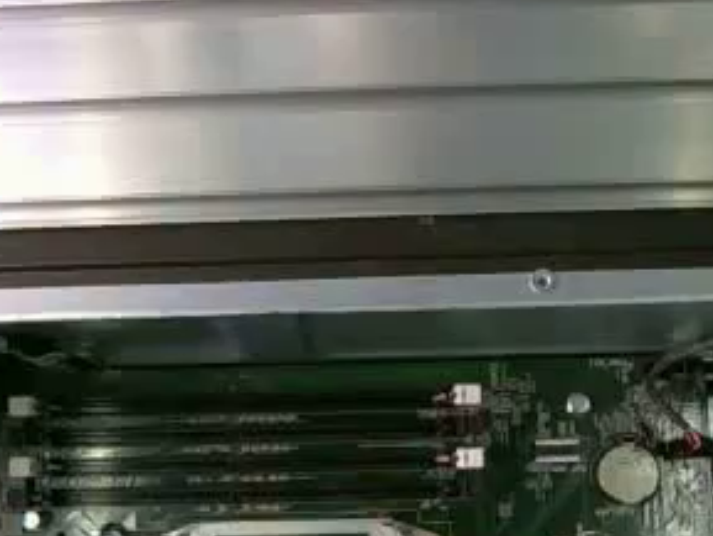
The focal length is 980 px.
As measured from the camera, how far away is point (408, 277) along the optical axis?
19.0 cm

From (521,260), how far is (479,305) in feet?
0.04

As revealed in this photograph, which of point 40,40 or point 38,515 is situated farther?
point 40,40

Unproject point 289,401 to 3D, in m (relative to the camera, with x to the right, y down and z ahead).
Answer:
(-0.023, 0.046, 0.332)

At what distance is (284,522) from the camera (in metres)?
0.32

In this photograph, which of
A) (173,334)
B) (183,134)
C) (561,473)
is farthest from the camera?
(183,134)

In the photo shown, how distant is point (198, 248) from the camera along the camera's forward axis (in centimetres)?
19.1

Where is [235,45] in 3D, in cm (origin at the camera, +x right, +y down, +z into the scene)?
(-4.7, -8.5, 38.8)

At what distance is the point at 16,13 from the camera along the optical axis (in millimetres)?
391

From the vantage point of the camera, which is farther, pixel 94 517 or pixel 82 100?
pixel 82 100

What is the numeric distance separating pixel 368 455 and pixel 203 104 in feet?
0.50

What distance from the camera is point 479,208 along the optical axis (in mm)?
368

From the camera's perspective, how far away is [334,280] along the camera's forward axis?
19.0 cm

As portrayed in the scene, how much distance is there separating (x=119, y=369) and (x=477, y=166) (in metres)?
0.15

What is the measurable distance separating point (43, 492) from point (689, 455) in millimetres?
218

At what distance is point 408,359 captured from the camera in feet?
1.10

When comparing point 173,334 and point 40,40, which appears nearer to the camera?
point 173,334

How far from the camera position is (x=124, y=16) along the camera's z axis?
0.39 meters

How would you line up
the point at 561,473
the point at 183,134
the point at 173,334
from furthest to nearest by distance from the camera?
1. the point at 183,134
2. the point at 561,473
3. the point at 173,334

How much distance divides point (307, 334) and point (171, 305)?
0.10 m

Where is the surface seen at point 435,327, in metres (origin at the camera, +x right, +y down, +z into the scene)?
(0.023, 0.018, 0.283)

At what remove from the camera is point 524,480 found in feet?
1.08

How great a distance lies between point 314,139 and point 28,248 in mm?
199
